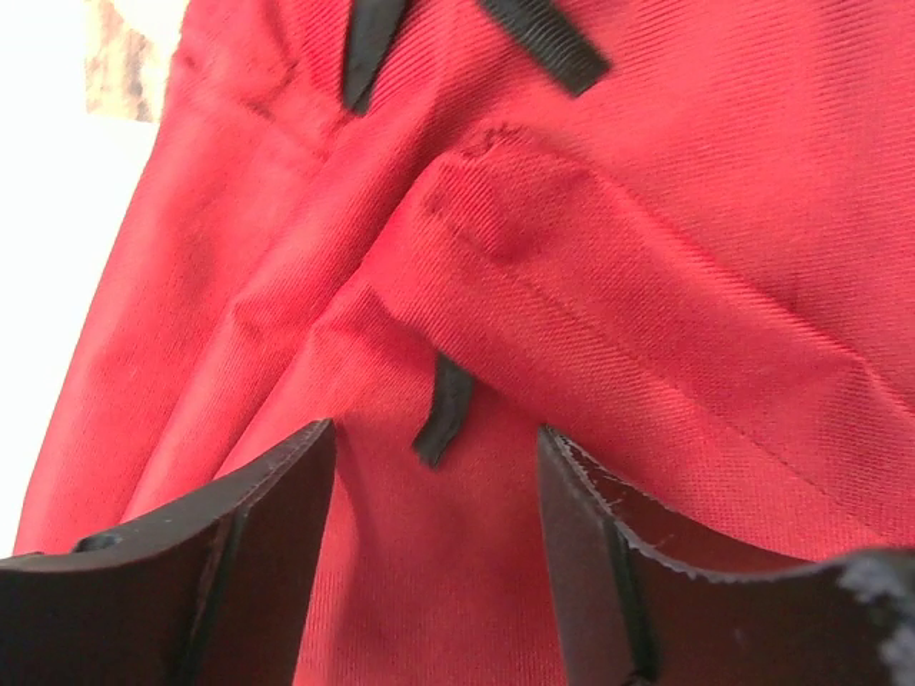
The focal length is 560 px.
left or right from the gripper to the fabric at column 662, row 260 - right
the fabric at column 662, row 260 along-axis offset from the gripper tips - 0.8 cm
